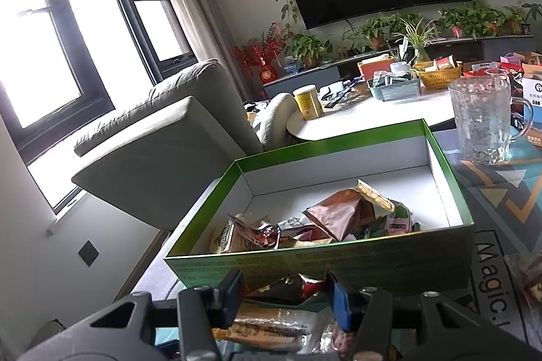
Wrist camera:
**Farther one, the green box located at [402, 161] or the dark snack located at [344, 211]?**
The green box.

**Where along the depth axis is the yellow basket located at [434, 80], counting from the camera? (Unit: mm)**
840 mm.

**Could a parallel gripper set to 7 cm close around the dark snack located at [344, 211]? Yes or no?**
Yes.

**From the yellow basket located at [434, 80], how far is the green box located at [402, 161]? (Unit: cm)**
73.3 cm.

